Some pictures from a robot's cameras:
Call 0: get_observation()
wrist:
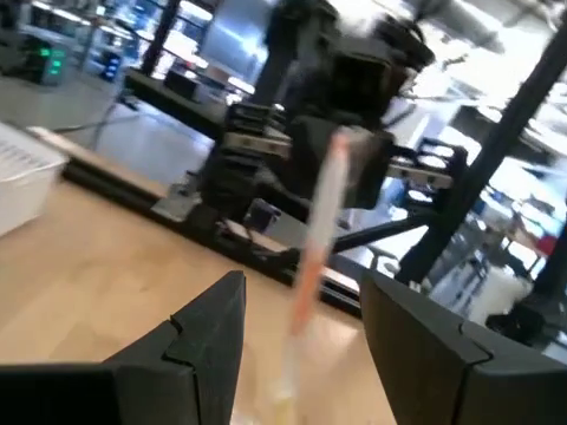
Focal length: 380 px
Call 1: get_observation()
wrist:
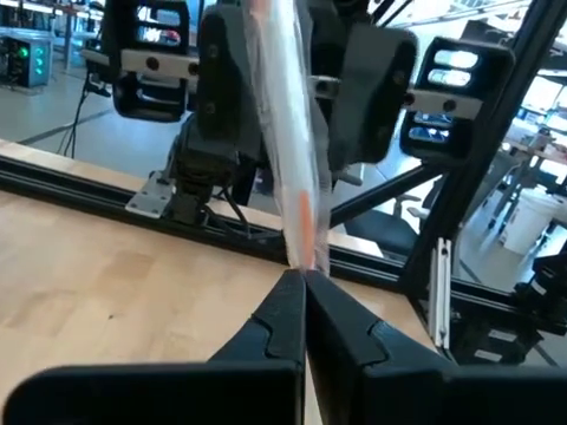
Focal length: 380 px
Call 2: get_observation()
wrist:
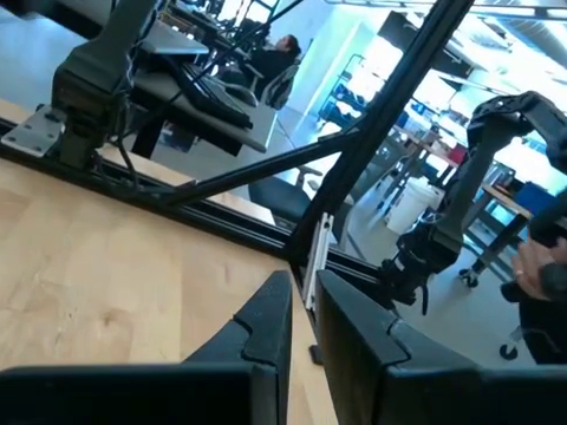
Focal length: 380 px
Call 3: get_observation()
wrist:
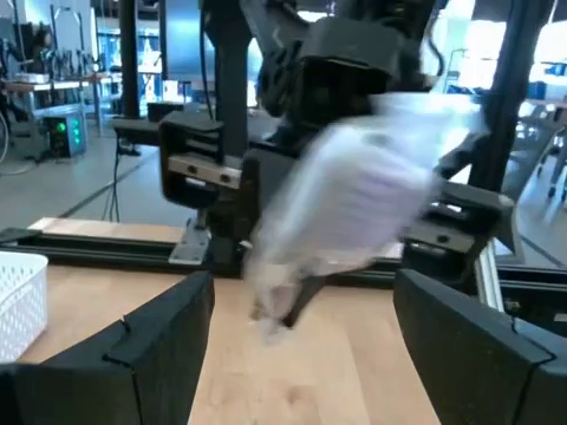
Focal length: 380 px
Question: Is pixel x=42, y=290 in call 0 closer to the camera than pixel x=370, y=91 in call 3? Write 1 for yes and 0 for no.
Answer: 0

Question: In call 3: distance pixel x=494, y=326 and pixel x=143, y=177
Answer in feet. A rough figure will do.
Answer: ~13 feet

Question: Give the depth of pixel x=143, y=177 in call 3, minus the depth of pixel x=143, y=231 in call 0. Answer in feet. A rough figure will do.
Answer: 11 feet

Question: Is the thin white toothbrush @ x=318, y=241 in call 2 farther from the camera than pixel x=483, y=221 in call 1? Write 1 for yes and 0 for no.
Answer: 0

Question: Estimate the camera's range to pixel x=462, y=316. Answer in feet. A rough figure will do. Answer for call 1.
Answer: ~2 feet

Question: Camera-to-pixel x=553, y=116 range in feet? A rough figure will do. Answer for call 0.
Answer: ~15 feet

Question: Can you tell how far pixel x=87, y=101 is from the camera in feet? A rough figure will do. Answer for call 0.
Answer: ~15 feet

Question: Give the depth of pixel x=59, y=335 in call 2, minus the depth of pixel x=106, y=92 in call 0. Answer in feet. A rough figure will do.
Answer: -15 feet

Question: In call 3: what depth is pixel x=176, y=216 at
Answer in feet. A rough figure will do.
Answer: ~9 feet

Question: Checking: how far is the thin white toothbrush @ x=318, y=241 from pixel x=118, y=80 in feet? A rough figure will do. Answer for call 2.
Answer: ~1 foot

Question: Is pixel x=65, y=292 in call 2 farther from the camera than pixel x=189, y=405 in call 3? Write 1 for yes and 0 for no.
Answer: 1

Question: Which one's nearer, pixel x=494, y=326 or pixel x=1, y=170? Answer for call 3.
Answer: Pixel x=494, y=326

